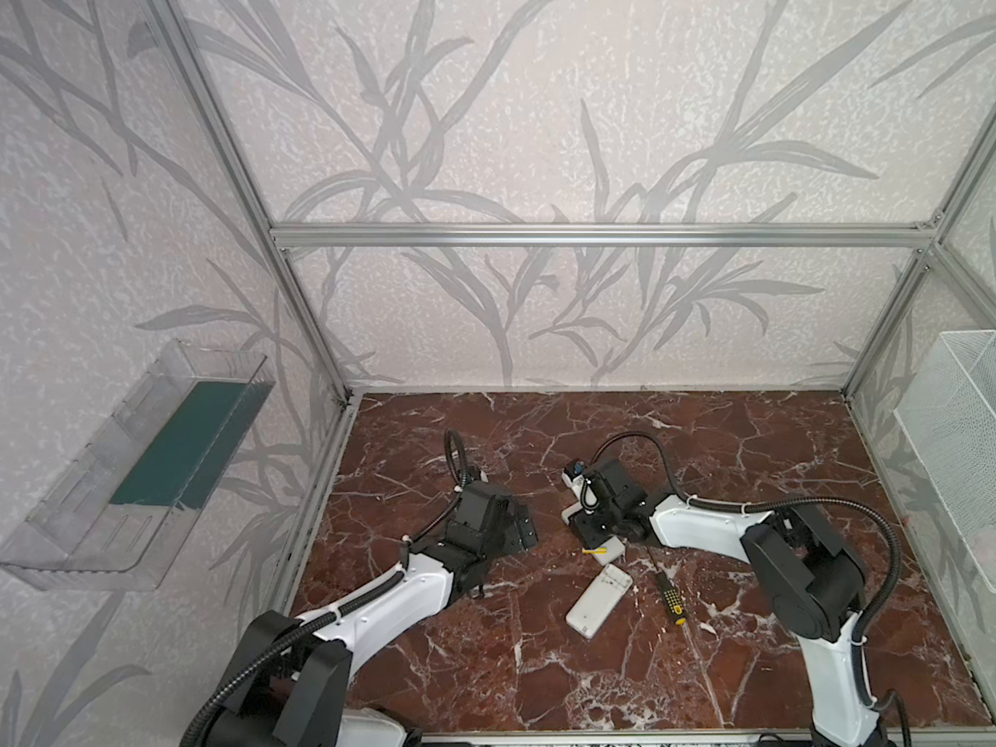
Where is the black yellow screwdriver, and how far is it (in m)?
(675, 604), 0.896 m
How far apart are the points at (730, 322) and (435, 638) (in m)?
0.86
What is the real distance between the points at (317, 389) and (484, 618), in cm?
66.2
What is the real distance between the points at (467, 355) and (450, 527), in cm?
60.6
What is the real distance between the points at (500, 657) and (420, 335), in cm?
69.2
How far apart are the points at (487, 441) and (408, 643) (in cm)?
44.0
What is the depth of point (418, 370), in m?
1.25
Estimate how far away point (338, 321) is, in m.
1.14
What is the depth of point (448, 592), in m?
0.62
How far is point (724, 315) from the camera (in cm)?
114.7
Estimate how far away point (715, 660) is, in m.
0.86
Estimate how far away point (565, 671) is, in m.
0.85
